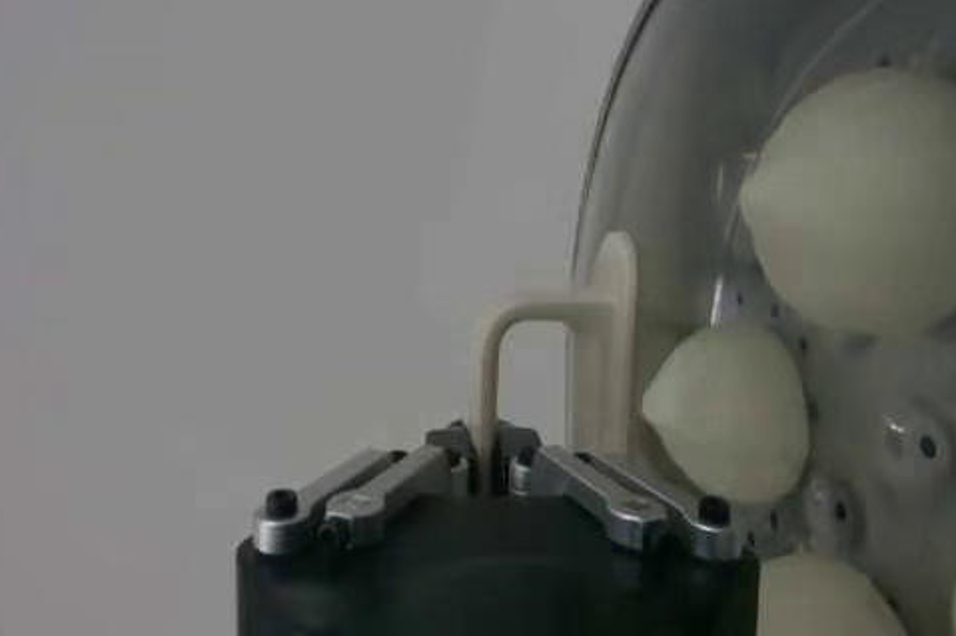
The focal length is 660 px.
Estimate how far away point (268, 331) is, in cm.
52.2
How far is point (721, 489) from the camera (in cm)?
27.0
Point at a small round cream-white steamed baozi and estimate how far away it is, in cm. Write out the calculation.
Position in the image: (875, 198)
Opposite edges: (810, 320), (950, 80)
Size in the image = sqrt((950 - 810)^2 + (320 - 80)^2) = 278 px
Actual size: about 7.5 cm
Depth = focal length * actual size / size in the image = 660 * 7.5 / 278 = 17.8 cm
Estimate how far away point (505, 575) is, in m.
0.139
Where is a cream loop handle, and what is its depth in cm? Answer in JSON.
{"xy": [515, 365], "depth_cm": 53.7}
